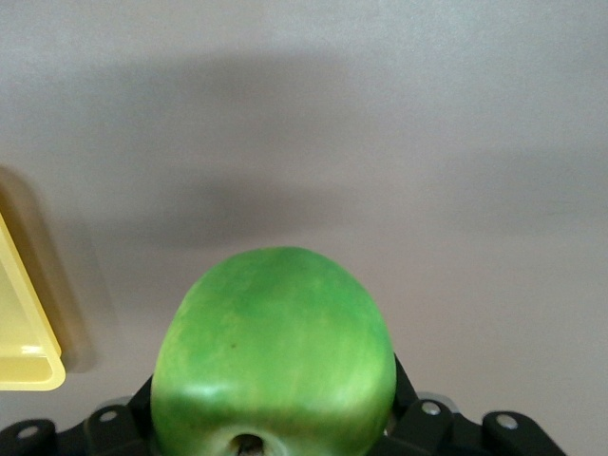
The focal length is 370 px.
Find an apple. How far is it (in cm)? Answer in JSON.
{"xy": [275, 365], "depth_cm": 9.7}
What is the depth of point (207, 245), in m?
0.36
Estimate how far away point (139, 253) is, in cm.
36.8
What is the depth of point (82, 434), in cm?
10.5
